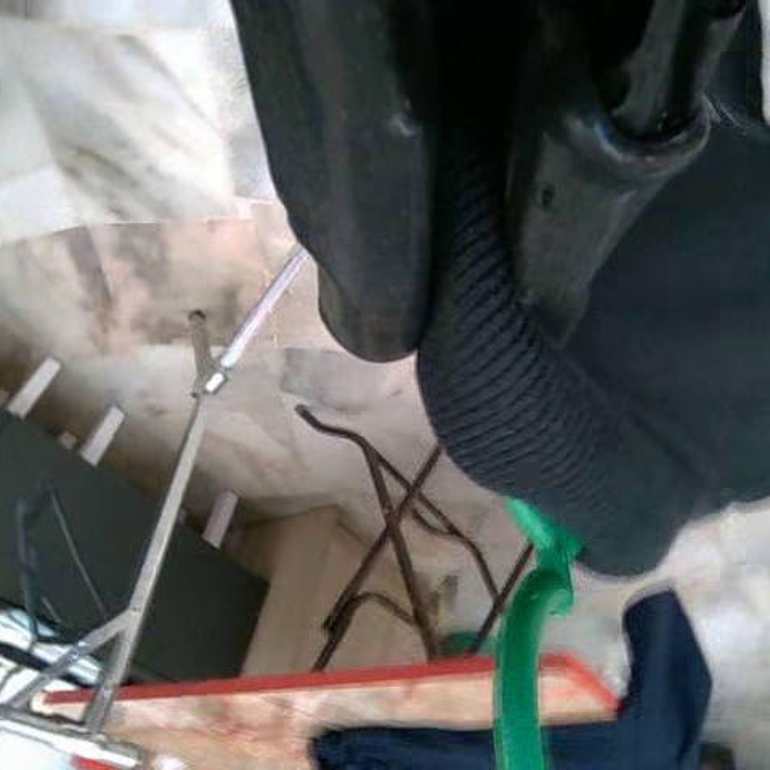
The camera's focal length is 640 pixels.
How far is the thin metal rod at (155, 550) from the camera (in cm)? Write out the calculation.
Physical size ≈ 42.9 cm
Edges: (92, 730), (206, 405)
Apparent size = √((206 − 92)² + (730 − 405)²) = 344 px
Depth = focal length × physical size / apparent size = 640 × 42.9 / 344 = 79.8 cm
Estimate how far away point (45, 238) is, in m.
1.172
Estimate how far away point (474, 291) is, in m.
0.071
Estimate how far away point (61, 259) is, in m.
1.203
